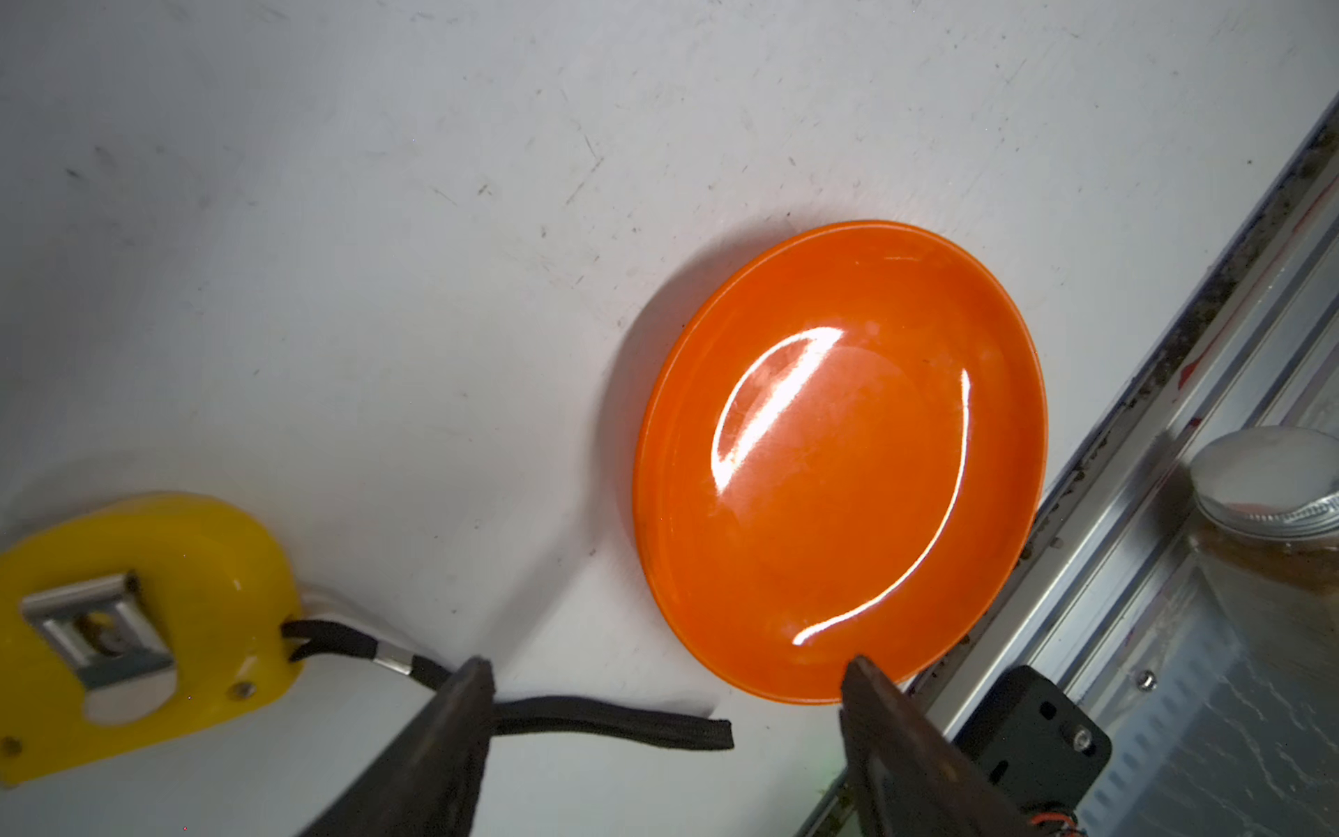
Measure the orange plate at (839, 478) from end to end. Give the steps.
Actual size: about 15.0 cm
Endpoints: (750, 692), (930, 233)
Size in pixels = sqrt((930 - 750)^2 + (692 - 233)^2) = 493 px
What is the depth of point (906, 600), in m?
0.180
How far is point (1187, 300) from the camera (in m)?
0.207
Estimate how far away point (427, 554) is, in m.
0.141
